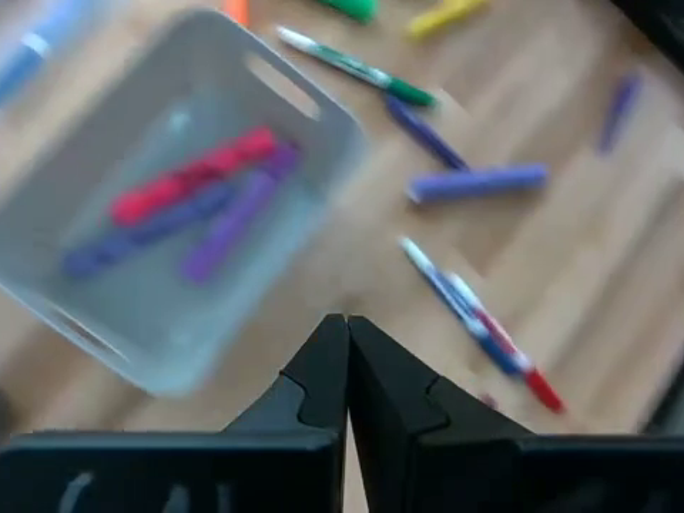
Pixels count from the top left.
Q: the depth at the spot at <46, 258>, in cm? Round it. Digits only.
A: 28
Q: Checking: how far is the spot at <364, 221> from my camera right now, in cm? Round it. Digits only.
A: 36
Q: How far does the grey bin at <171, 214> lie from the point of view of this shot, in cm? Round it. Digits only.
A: 31
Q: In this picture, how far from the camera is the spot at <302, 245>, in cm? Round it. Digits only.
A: 34
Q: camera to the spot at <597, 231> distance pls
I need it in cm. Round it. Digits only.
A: 42
